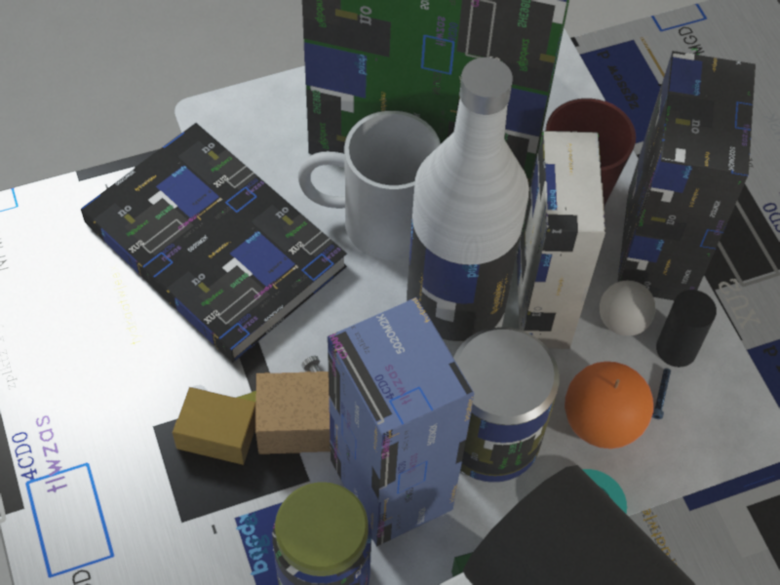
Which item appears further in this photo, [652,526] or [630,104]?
[630,104]

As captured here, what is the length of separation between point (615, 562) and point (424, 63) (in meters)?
0.572

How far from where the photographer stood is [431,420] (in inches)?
32.30

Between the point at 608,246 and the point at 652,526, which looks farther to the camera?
the point at 608,246

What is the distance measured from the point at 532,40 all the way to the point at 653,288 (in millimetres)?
234

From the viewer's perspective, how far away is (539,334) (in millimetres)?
1035

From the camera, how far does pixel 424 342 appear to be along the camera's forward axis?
2.732 ft

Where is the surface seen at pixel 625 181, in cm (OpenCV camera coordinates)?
(19.7, -9.2, 113.5)

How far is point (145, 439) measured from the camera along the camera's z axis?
1008 millimetres

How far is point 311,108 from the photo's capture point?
1085 millimetres

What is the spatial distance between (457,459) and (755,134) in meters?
0.450

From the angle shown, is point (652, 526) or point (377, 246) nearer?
point (652, 526)

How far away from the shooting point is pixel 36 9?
2.050m

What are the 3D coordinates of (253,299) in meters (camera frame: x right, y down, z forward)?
(-0.105, 0.006, 1.046)

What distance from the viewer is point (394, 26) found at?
0.976 m

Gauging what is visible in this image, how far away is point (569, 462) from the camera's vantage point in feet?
3.304

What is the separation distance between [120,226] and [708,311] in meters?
0.459

